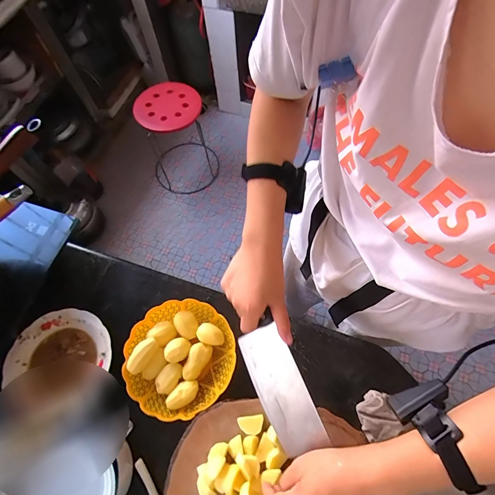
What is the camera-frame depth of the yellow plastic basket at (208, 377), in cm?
56.0
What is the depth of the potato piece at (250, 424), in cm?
48.0
